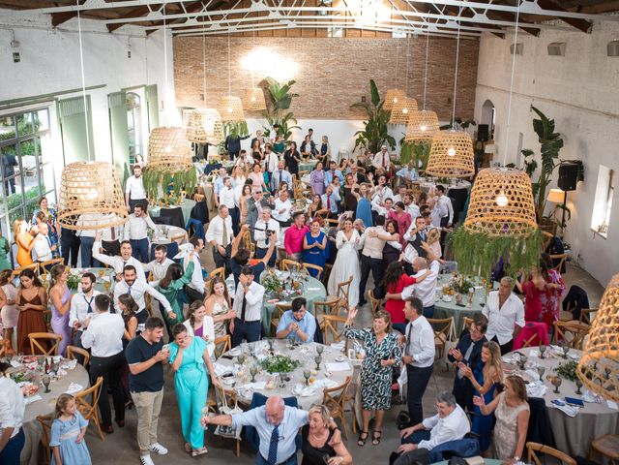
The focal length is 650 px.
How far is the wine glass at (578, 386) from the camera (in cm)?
609.4
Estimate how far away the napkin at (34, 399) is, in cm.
578.5
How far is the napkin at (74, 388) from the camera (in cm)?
598.0
